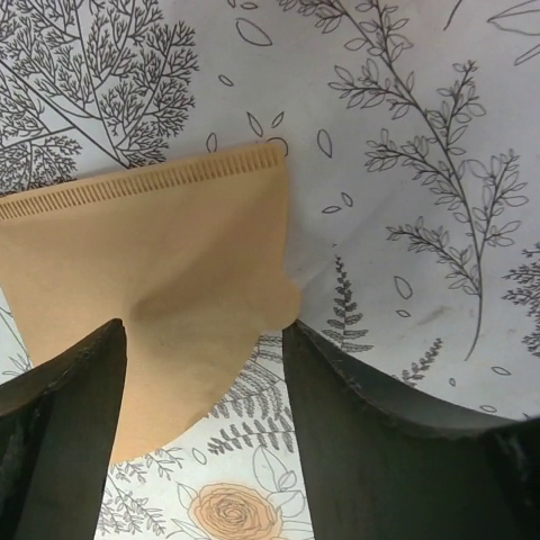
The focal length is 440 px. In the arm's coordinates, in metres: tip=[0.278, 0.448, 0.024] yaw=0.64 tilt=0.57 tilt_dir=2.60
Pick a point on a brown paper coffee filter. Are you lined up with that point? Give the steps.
Brown paper coffee filter: pixel (171, 248)
Where the gripper would land: (207, 321)
Error right in the image ≈ -0.011 m
Error up in the image ≈ 0.027 m
Image right, in the arm's axes = (cos(yaw), sin(yaw)) = (cos(0.64), sin(0.64)) = (0.802, 0.597)
Image up, in the arm's axes = (-sin(yaw), cos(yaw)) = (-0.597, 0.802)
Move = error right · image right + error up · image up = -0.011 · (0.802, 0.597) + 0.027 · (-0.597, 0.802) = (-0.025, 0.015) m
Target = tip + move = (0.278, 0.448) + (-0.025, 0.015) = (0.253, 0.463) m
Distance to move = √((-0.025)² + 0.015²) = 0.029 m
Lined up (within 0.02 m)? 0.029 ≥ 0.02, so no
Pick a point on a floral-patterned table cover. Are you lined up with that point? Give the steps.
Floral-patterned table cover: pixel (413, 111)
Where the gripper would land: (207, 321)
Error right in the image ≈ 0.059 m
Error up in the image ≈ 0.069 m
Image right, in the arm's axes = (cos(yaw), sin(yaw)) = (cos(0.64), sin(0.64)) = (0.802, 0.597)
Image up, in the arm's axes = (-sin(yaw), cos(yaw)) = (-0.597, 0.802)
Move = error right · image right + error up · image up = 0.059 · (0.802, 0.597) + 0.069 · (-0.597, 0.802) = (0.006, 0.091) m
Target = tip + move = (0.278, 0.448) + (0.006, 0.091) = (0.284, 0.539) m
Distance to move = √(0.006² + 0.091²) = 0.091 m
Lined up (within 0.02 m)? 0.091 ≥ 0.02, so no
